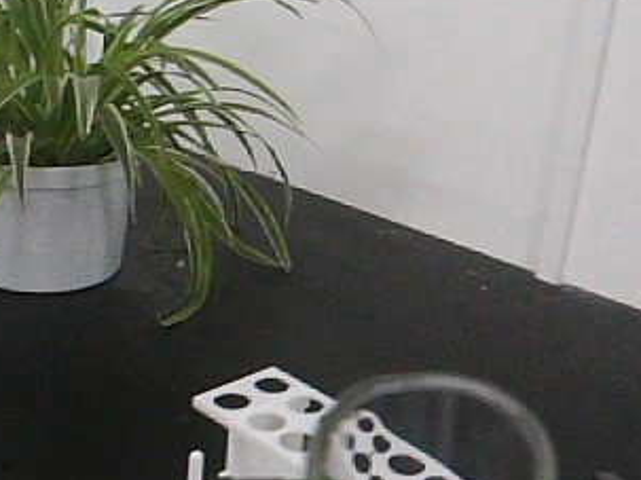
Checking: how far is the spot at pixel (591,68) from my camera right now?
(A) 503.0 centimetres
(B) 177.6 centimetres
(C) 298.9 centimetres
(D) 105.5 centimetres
(D)
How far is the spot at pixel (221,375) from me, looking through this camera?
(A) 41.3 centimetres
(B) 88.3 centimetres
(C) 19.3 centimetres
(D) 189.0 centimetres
(B)
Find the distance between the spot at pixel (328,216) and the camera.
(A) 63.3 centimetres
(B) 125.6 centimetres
(B)
